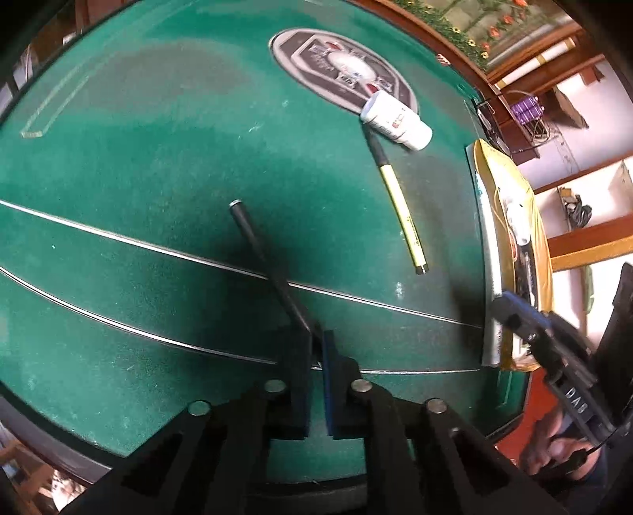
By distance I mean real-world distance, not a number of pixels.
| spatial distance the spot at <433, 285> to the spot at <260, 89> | 0.22 m |
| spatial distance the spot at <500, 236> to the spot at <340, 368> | 0.24 m |
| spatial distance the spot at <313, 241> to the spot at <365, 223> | 0.04 m |
